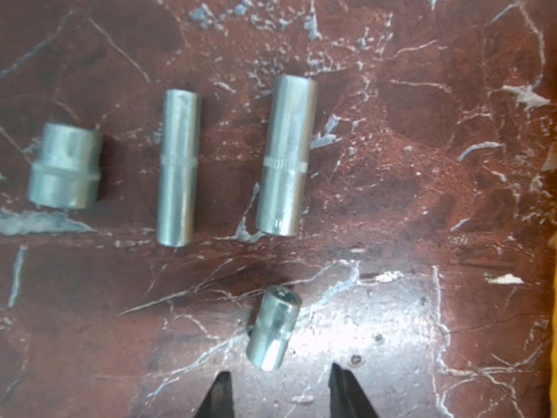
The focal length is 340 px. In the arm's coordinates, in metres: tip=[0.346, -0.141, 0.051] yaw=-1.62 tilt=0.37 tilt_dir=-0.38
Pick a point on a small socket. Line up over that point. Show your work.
Small socket: at (272, 334)
Going straight down, the gripper lands at: (276, 341)
Gap right in the image ≈ 0.000 m
Gap up in the image ≈ 0.003 m
Image right, in the arm's axes = (cos(yaw), sin(yaw)) = (cos(-1.62), sin(-1.62)) = (-0.049, -0.999)
Image up, in the arm's axes = (-sin(yaw), cos(yaw)) = (0.999, -0.049)
Move = gap right × image right + gap up × image up = 0.000 × (-0.049, -0.999) + 0.003 × (0.999, -0.049) = (0.003, 0.000) m
Goal = tip + move = (0.346, -0.141) + (0.003, 0.000) = (0.349, -0.141) m
Distance to move = √(0.003² + 0.000²) = 0.003 m
Lined up before the move (within 0.02 m)? 0.003 < 0.02, so yes
